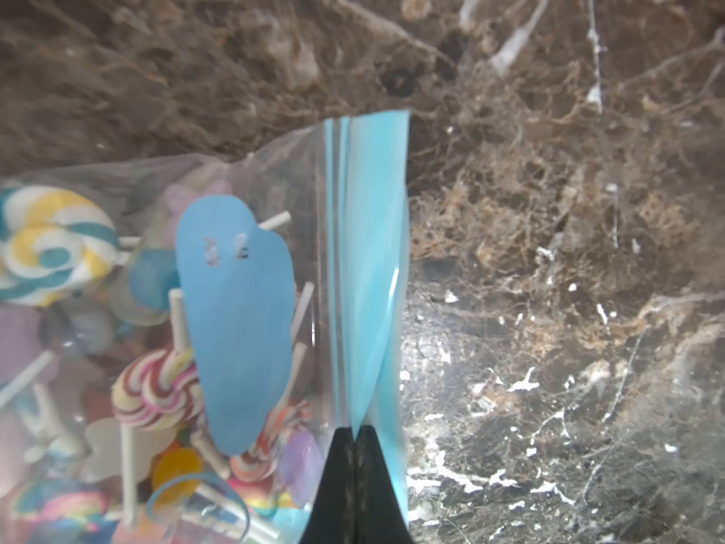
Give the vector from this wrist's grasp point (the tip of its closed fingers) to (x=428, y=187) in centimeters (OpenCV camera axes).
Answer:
(2.5, -7.6, 0.5)

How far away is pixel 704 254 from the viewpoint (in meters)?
0.13

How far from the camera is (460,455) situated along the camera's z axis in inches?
5.31

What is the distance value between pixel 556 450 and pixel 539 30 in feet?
0.53

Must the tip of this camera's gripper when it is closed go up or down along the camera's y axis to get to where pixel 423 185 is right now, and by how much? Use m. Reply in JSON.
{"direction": "up", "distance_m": 0.077}

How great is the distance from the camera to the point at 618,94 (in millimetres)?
105

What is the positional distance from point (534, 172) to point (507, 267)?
3.2 centimetres

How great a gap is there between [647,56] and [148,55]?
152mm

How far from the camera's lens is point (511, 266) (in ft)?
0.38

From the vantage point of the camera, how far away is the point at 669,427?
0.522 feet

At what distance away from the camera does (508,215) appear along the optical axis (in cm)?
10.9

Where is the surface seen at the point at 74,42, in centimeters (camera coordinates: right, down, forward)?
(-7.0, -5.3, 7.2)

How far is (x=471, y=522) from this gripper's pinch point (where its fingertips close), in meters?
0.10

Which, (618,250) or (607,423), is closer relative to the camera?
(618,250)

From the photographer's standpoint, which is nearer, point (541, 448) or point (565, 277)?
point (565, 277)

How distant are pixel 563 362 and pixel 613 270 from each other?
0.132 feet

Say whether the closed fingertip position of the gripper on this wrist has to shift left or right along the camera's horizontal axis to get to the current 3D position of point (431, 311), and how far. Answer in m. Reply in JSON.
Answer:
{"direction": "right", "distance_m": 0.028}

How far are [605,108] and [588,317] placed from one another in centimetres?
7.4

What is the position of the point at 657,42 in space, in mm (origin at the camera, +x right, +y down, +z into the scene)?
(97, -71, 104)

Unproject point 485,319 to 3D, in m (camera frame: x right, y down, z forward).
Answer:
(0.047, 0.017, 0.119)

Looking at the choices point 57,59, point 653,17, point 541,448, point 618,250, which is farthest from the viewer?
point 541,448

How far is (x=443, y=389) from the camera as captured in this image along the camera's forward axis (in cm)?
12.3

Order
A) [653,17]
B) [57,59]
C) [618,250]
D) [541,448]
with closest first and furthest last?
[57,59]
[653,17]
[618,250]
[541,448]

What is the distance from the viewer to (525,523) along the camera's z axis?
15.7 cm

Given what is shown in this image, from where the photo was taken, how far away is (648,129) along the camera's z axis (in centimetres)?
11.1

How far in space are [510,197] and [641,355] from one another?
101 mm

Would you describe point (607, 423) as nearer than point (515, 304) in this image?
No
